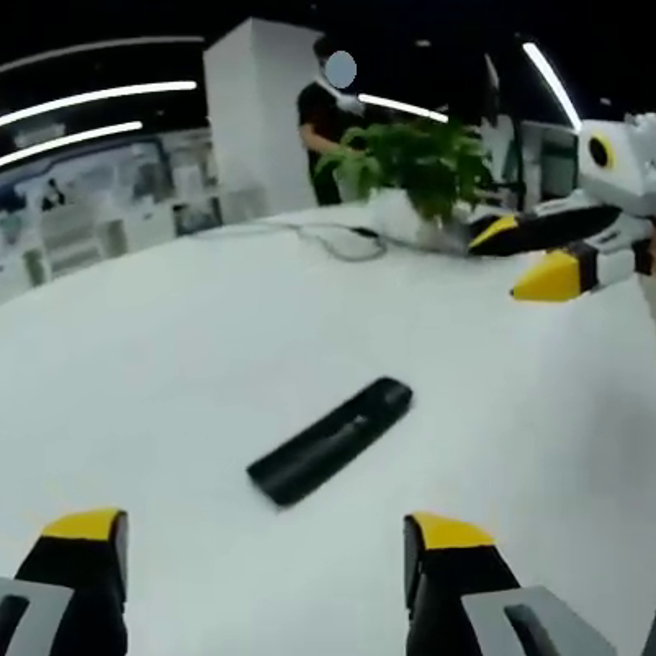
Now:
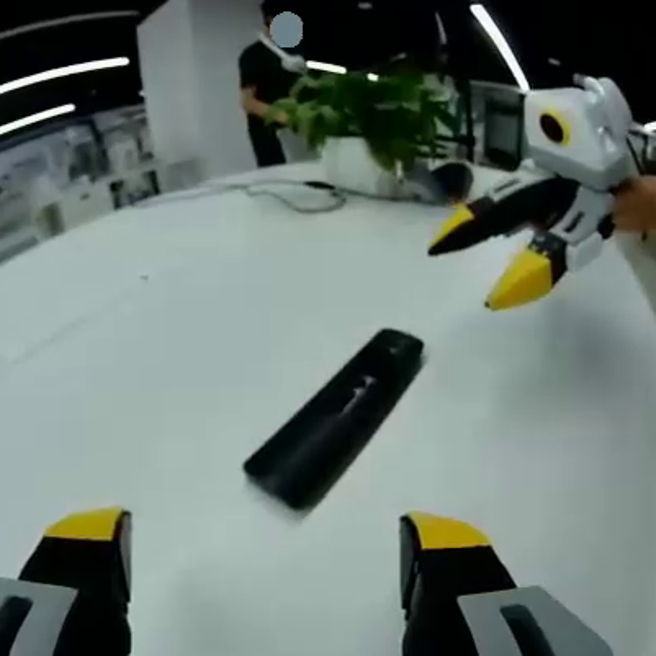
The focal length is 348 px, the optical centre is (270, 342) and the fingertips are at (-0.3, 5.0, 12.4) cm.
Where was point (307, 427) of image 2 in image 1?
[304, 447]
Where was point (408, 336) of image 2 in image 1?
[403, 385]
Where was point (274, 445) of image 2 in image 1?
[274, 457]
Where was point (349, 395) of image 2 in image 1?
[339, 427]
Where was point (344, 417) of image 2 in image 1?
[332, 443]
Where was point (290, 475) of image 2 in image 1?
[284, 482]
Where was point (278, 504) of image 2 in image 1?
[271, 502]
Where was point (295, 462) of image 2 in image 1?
[290, 472]
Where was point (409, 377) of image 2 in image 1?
[397, 417]
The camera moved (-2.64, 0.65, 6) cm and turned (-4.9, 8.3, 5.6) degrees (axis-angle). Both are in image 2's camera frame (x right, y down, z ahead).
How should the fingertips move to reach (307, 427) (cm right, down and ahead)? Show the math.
In image 1: (304, 447)
Lens distortion: small
Without the rotation = (304, 447) rotated by (4.9, -8.3, -5.6) degrees = (262, 414)
Parallax in x = 262 - 307 = -45 px
Pixels from centre = 262 - 270 = -8 px
Depth = (focal length * move right - pixels from centre * move ahead) / parallax = (348 * (-2.64) - (-8) * 6) / (-45) = (-918.72 - (-48)) / (-45) = -870.72 / (-45) = 19.3 cm
Right of the camera ≈ 2.1 cm
Down from the camera ≈ 4.9 cm
Offset = (right, down, depth) - fingertips = (2.1, 4.9, 19.3) - (-0.3, 5.0, 12.4) = (2.4, -0.1, 6.9) cm
If I closed now, would that point be between the fingertips? no
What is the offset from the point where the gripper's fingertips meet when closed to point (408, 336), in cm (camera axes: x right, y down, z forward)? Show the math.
In image 1: (403, 385)
Lens distortion: small
Without the rotation = (403, 385) rotated by (4.9, -8.3, -5.6) degrees = (349, 344)
Parallax in x = 349 - 408 = -59 px
Pixels from centre = 349 - 270 = 79 px
Depth = (focal length * move right - pixels from centre * move ahead) / parallax = (348 * (-2.64) - 79 * 6) / (-59) = (-918.72 - 474) / (-59) = -1392.72 / (-59) = 23.6 cm
Right of the camera ≈ 9.9 cm
Down from the camera ≈ -0.4 cm
Offset = (right, down, depth) - fingertips = (9.9, -0.4, 23.6) - (-0.3, 5.0, 12.4) = (10.2, -5.4, 11.2) cm
If I closed now, would that point be between the fingertips? no
